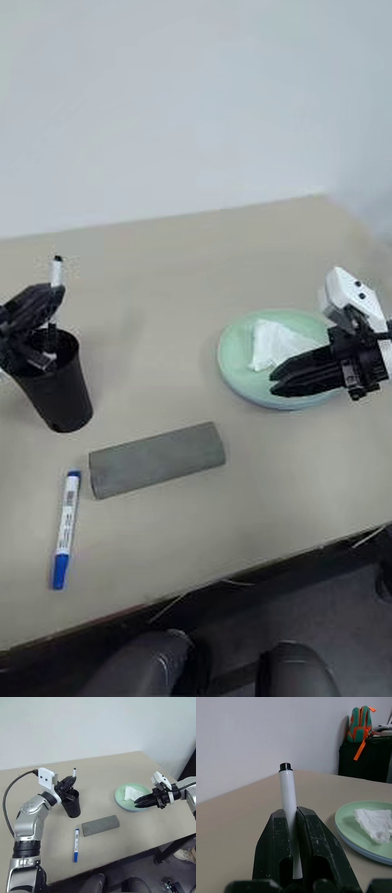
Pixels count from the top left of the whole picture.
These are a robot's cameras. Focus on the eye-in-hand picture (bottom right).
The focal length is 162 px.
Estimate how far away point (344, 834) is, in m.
0.293
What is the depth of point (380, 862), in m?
0.243
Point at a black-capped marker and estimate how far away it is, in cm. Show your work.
Location: (288, 809)
Endpoints: (284, 762), (297, 879)
Span in pixels = sqrt((297 - 284)^2 + (879 - 762)^2) = 118 px
Real span ≈ 6.4 cm
Distance = focal length * real span / span in pixels = 162 * 6.4 / 118 = 8.8 cm
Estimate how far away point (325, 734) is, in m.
0.933
